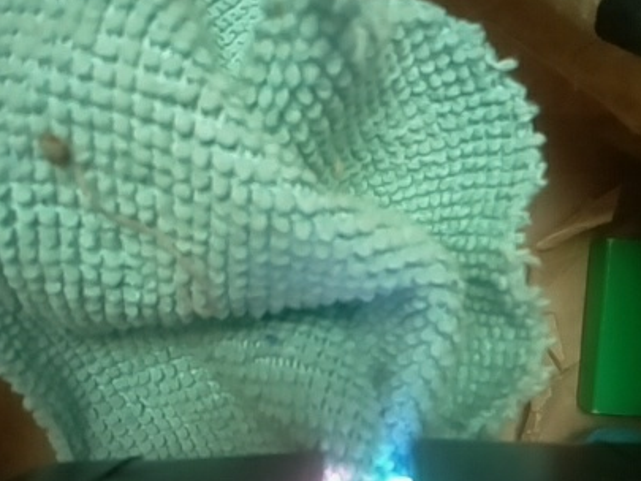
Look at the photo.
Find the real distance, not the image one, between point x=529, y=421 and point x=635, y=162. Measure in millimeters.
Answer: 106
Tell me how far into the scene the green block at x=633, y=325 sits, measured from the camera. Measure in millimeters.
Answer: 174
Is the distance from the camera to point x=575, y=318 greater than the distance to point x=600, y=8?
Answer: yes
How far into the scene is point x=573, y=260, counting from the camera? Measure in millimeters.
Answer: 188
